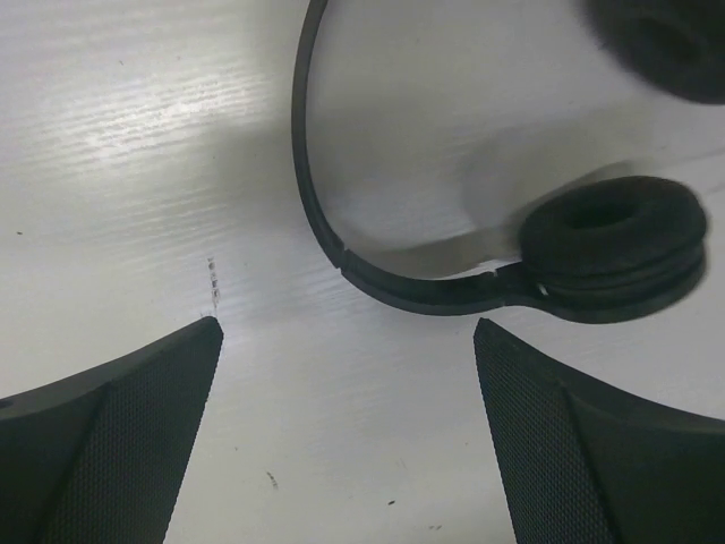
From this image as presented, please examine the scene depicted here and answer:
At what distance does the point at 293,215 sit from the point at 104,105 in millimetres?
83

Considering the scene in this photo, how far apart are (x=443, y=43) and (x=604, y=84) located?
0.244 ft

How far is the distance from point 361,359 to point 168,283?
0.333ft

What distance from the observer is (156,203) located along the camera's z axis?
0.186 metres

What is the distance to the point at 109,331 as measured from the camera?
0.678ft

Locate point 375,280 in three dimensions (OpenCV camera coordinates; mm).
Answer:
(6, 2, 200)

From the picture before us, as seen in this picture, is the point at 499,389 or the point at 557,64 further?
the point at 557,64

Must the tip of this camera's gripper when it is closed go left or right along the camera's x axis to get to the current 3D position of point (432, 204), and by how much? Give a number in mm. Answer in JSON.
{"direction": "right", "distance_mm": 38}

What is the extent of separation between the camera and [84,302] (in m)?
0.199

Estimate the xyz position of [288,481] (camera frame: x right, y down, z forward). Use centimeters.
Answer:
(-4.4, 12.1, 26.1)

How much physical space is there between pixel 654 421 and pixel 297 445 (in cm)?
21.3

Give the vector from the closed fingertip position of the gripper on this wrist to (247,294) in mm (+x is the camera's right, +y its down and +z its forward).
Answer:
(-48, -8, 59)

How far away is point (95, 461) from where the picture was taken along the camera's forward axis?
3.17 inches

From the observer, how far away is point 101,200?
0.597ft

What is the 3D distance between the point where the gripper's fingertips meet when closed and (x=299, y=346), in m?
0.081

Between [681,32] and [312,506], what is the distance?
0.290m

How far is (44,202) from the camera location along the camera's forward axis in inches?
7.05

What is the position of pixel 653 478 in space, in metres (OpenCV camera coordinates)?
(0.038, 0.026, 0.057)

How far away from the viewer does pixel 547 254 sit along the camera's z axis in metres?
0.180

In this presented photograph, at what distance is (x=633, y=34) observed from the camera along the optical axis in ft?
0.551

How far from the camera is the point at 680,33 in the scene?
0.479 ft

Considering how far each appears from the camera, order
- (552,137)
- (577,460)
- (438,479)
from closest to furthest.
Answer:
(577,460)
(552,137)
(438,479)

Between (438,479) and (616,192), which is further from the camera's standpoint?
(438,479)

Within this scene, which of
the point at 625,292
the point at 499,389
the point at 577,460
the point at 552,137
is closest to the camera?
the point at 577,460

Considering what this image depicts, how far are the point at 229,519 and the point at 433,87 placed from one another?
26.5 cm

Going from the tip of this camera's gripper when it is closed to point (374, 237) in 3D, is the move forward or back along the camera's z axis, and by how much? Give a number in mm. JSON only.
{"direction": "forward", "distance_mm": 56}
